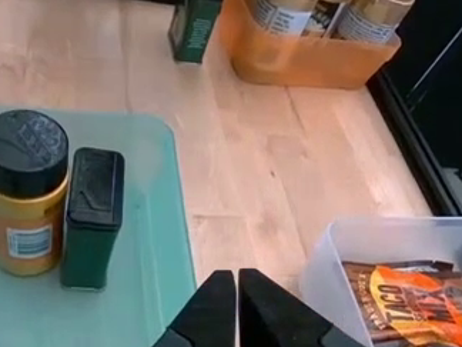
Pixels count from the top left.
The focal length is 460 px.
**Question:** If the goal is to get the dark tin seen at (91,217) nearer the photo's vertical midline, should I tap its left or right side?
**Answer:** left

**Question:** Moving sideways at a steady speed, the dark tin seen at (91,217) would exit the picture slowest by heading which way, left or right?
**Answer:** right

